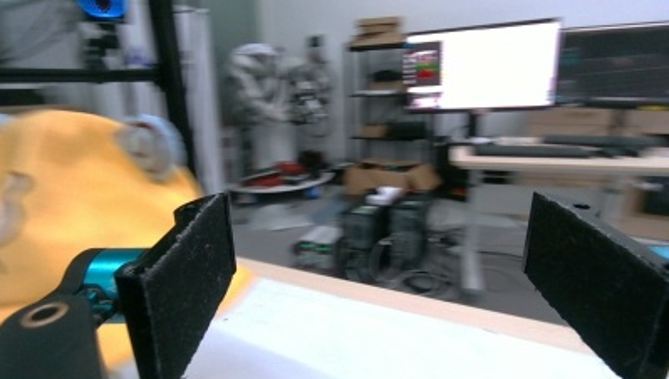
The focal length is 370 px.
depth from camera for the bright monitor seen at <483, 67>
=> From the lens, the bright monitor seen at <483, 67> is about 62.4 in away.
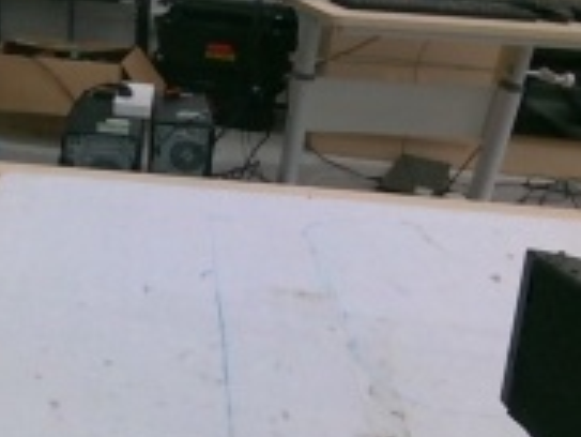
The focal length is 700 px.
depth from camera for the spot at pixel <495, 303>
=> From the lens, the spot at pixel <495, 303> is about 13.9 in away.
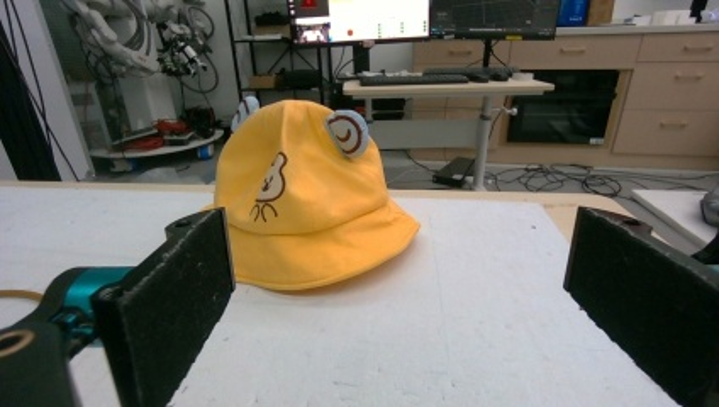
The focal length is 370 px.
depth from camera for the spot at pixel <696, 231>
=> From the lens, the spot at pixel <696, 231> is about 62.1 in away.
